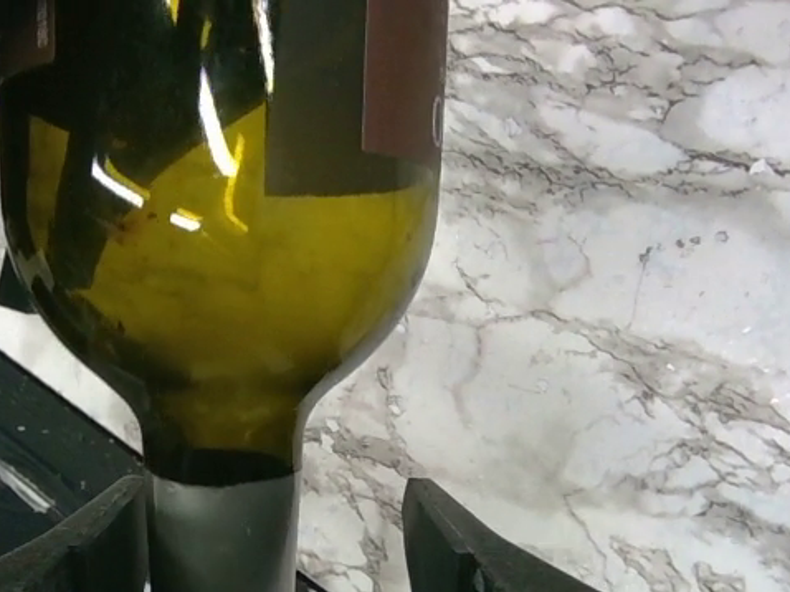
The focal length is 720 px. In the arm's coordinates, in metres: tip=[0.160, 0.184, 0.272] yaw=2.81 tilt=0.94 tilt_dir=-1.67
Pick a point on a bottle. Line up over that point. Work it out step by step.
Bottle: pixel (222, 124)
Spot straight below the gripper: (280, 492)
Offset right in the picture ≈ 0.012 m (measured in the arm's xy plane; from this camera angle, the point appears left of the landing spot)
Offset up in the picture ≈ 0.053 m
Picture right, in the arm's axes = (cos(yaw), sin(yaw)) = (cos(2.81), sin(2.81)) = (-0.946, 0.326)
Picture up, in the arm's axes = (-sin(yaw), cos(yaw)) = (-0.326, -0.946)
Move = offset right * picture right + offset up * picture up = 0.012 * (-0.946, 0.326) + 0.053 * (-0.326, -0.946) = (-0.029, -0.046) m
Goal = tip + move = (0.160, 0.184) + (-0.029, -0.046) = (0.131, 0.138) m
Length of the move = sqrt((-0.029)^2 + (-0.046)^2) = 0.054 m
Lined up to begin with (within 0.02 m)? 0.054 >= 0.02, so no
